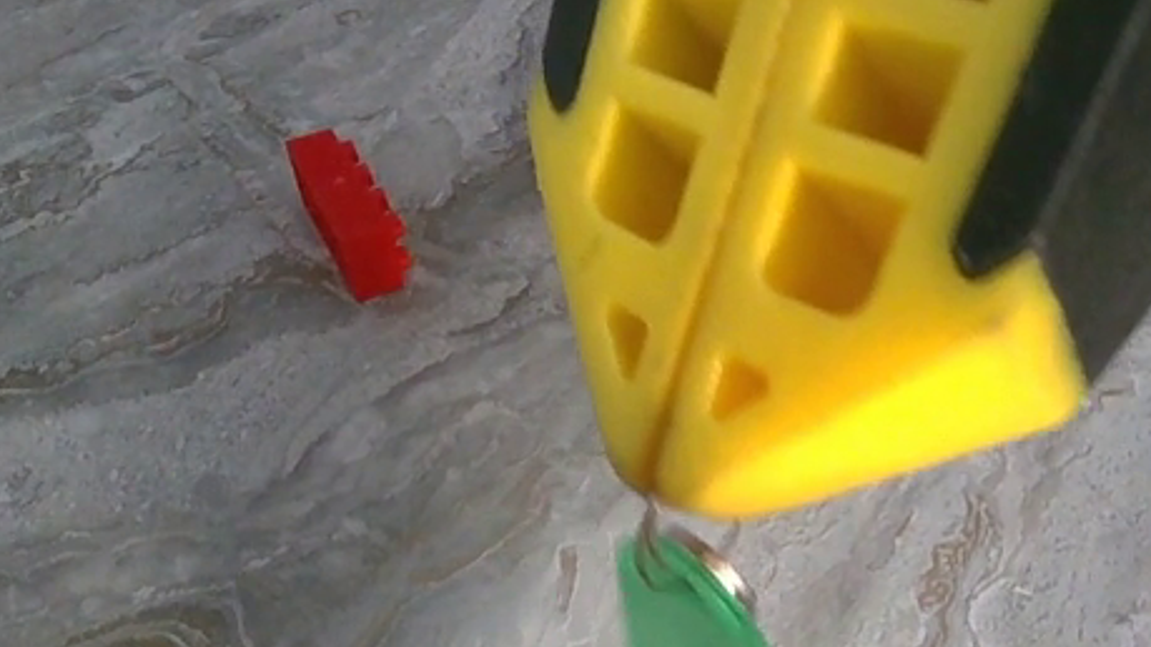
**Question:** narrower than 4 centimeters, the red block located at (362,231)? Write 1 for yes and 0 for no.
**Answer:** 1

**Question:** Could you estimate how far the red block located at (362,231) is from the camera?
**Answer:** about 35.5 centimeters

